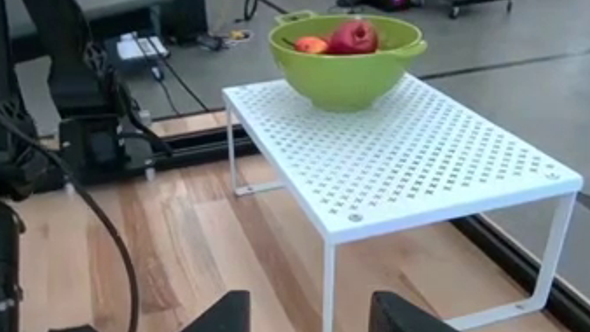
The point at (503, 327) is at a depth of 50.4 cm.
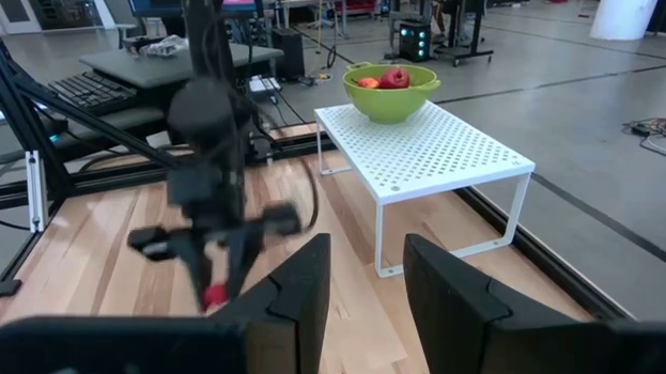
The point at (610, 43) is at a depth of 527.7 cm.
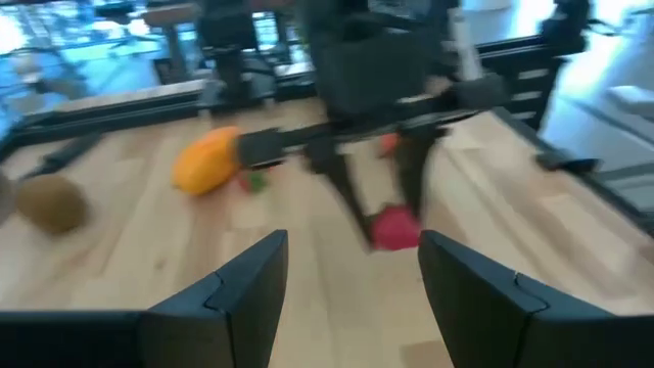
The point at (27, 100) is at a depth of 249.6 cm.
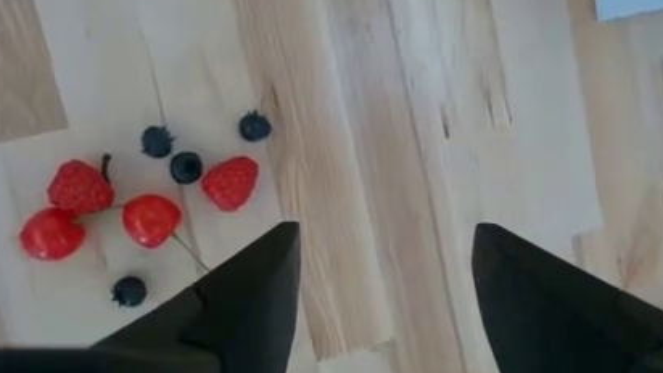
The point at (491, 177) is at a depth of 27.9 cm.
